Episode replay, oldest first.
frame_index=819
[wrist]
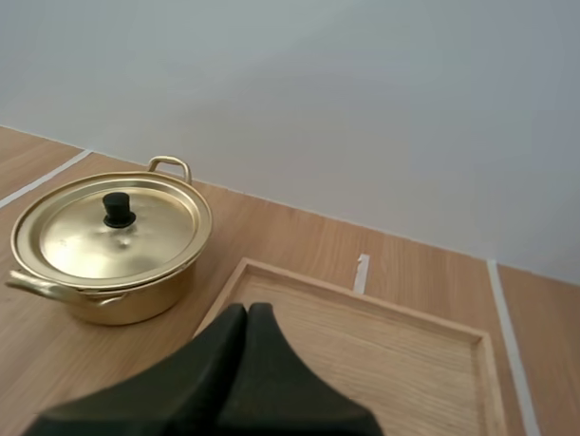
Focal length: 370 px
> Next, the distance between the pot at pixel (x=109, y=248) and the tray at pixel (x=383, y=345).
~10.4 in
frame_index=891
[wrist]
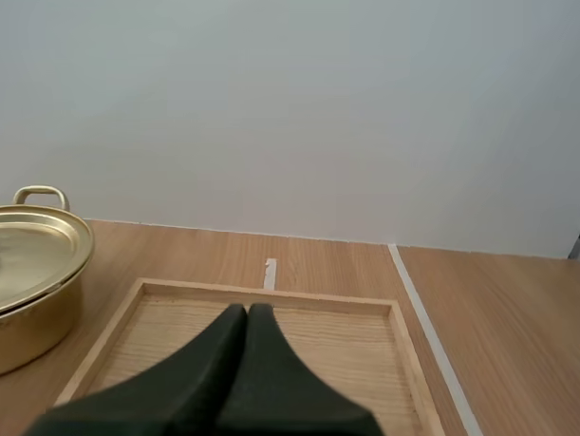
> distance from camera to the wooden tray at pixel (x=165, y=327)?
~12.9 in
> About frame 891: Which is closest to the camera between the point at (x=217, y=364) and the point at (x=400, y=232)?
The point at (x=217, y=364)
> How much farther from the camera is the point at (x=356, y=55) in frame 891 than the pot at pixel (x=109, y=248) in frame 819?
3.5 in
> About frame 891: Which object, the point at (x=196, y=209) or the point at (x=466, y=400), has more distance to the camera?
The point at (x=196, y=209)
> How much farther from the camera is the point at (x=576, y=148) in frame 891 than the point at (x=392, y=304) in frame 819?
3.1 in
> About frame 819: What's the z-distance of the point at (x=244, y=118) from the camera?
~18.6 in
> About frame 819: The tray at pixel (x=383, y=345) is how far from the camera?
~13.7 in
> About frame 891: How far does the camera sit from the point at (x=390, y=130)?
~17.4 in
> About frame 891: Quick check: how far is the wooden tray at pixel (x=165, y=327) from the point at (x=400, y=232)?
~12.8 in
